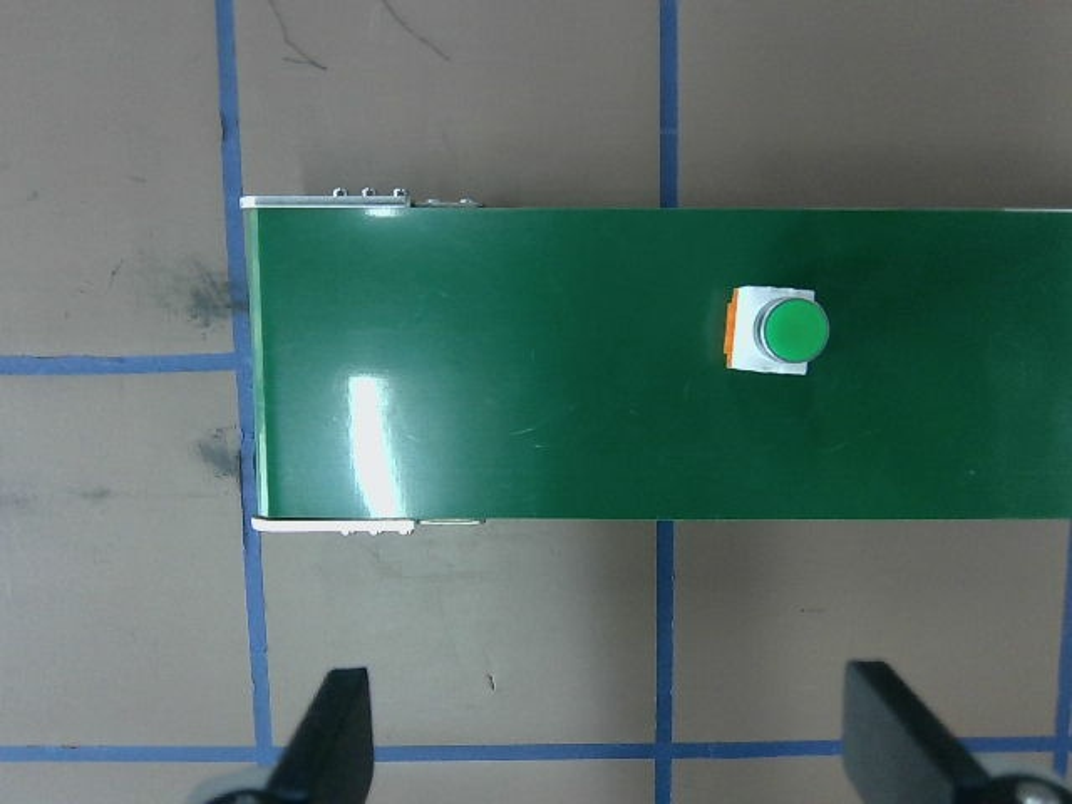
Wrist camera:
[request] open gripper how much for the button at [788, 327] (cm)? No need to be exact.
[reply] 3 cm
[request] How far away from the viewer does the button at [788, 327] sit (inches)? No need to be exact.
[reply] 13 in
